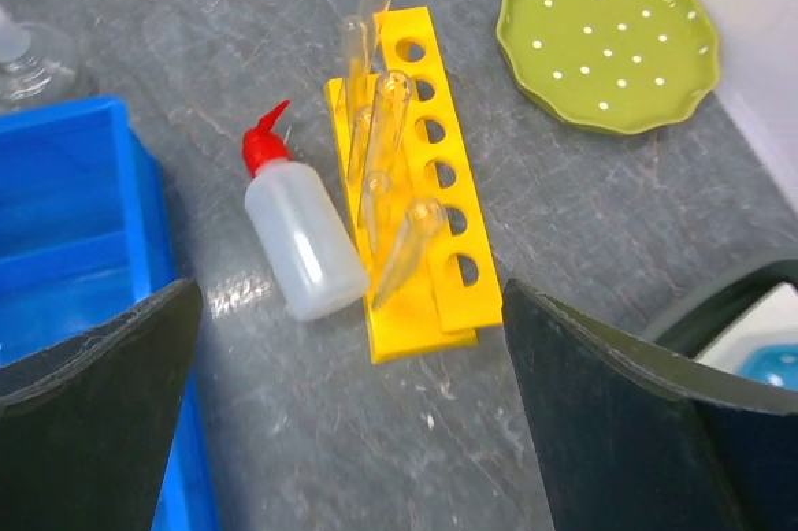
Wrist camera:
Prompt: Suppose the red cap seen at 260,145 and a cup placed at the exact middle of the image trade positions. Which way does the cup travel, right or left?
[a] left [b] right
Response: a

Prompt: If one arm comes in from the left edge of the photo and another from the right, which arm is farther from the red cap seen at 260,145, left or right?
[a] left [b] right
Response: b

